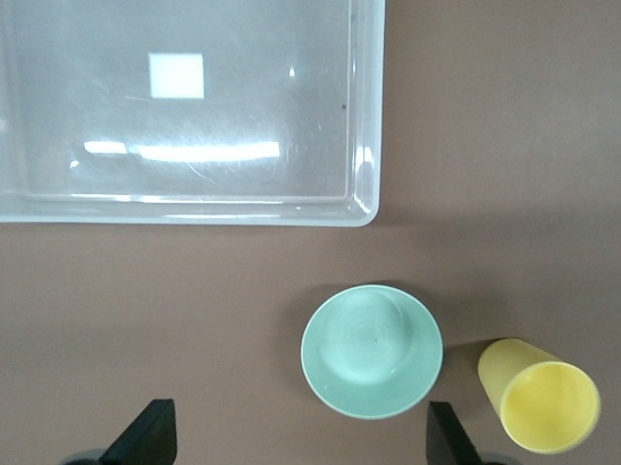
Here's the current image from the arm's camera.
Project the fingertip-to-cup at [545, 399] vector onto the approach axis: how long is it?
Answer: 22.4 cm along the approach axis.
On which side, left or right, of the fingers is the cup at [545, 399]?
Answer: Hmm, right.
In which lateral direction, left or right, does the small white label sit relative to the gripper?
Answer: Left.
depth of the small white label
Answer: Around 37.4 cm.
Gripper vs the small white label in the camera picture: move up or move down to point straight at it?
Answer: Move up in the image.
